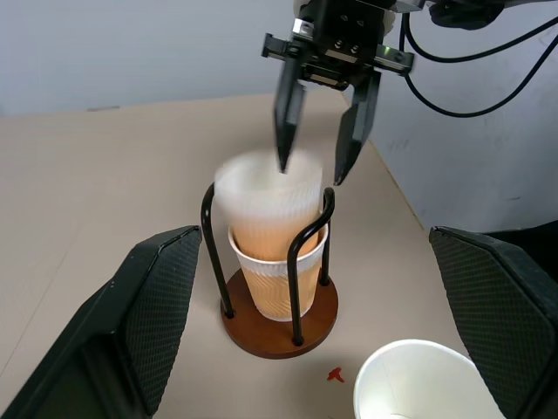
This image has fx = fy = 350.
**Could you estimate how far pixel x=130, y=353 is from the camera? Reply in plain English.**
It's roughly 6.2 cm from the lens.

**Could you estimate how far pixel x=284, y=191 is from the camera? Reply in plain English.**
It's roughly 21.4 cm from the lens.

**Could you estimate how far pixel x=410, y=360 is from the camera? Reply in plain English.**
It's roughly 19.8 cm from the lens.

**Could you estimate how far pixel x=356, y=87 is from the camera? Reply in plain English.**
It's roughly 22.9 cm from the lens.

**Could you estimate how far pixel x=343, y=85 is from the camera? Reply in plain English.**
It's roughly 23.5 cm from the lens.

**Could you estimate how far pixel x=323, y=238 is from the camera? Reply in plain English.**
It's roughly 24.8 cm from the lens.

